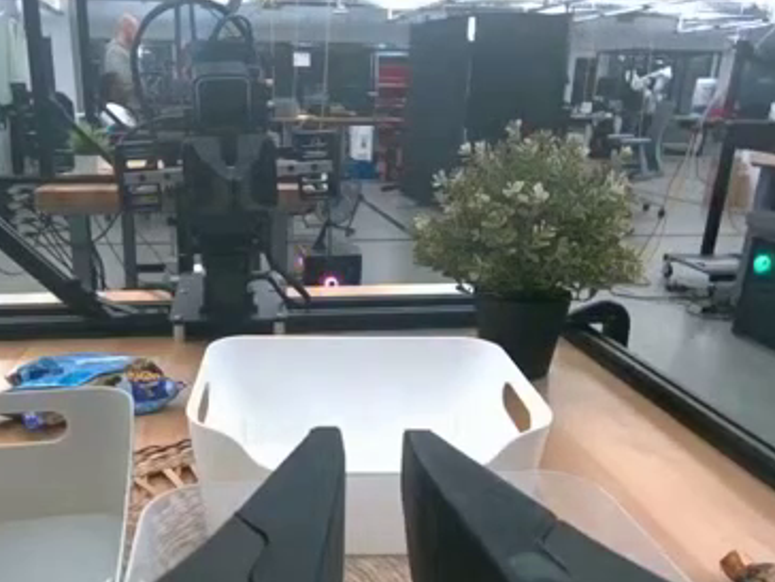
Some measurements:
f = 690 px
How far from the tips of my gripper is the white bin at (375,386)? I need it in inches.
14.0
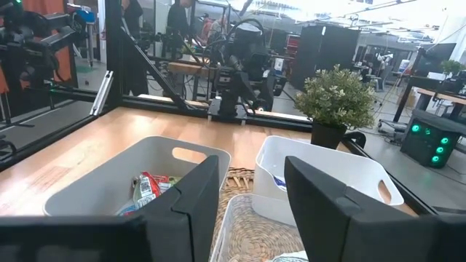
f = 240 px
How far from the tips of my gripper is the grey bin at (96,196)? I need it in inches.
9.5
